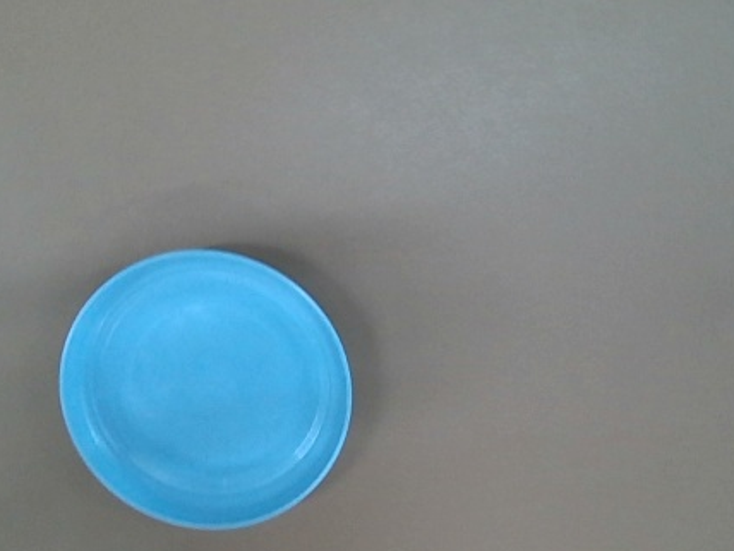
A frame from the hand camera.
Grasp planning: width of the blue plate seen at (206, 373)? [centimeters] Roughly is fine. ~20 cm
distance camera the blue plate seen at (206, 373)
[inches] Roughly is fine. ~18 in
